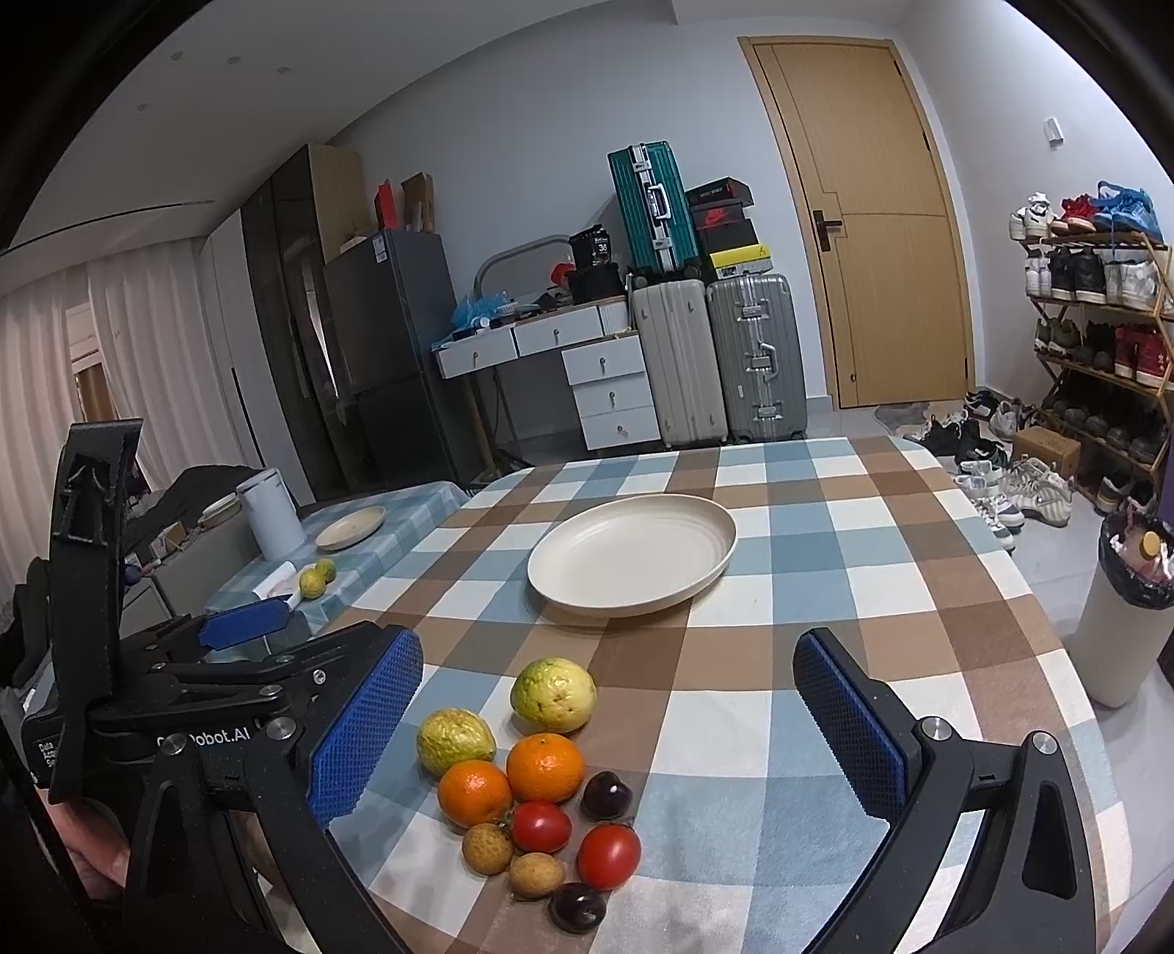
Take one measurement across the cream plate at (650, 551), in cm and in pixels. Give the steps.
True span ≈ 19.6 cm
Edges: (528, 576), (736, 535)
Span in pixels = √((736 - 528)² + (576 - 535)²) = 212 px
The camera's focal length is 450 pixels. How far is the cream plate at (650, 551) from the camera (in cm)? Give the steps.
Depth = focal length · true span / span in pixels = 450 · 19.6 / 212 = 41.6 cm
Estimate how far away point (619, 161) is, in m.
1.50
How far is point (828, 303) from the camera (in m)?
1.96
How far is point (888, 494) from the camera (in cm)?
42.7
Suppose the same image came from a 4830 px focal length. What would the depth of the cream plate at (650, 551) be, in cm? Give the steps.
Depth = focal length · true span / span in pixels = 4830 · 19.6 / 212 = 446.5 cm
